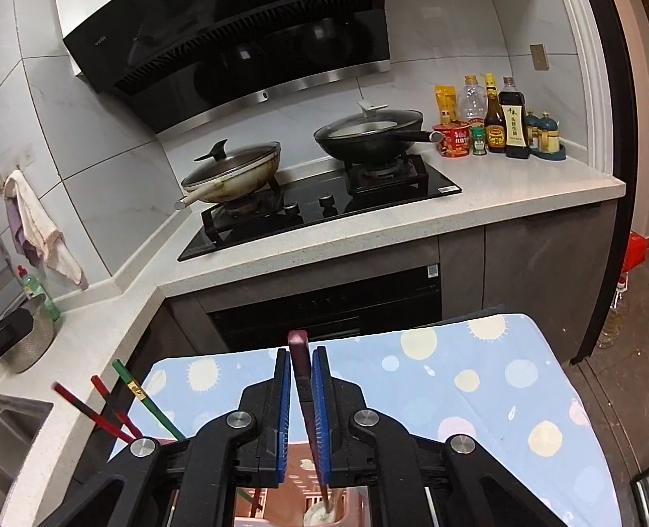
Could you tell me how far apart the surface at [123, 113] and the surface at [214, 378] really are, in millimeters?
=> 956 millimeters.
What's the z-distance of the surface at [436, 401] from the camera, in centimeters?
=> 33.8 centimeters.
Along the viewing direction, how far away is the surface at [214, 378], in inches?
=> 17.5 inches.
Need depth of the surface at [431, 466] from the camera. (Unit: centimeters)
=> 6.1 centimeters.
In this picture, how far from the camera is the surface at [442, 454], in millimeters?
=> 63 millimeters.
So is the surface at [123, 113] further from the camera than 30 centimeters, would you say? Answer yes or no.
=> Yes.
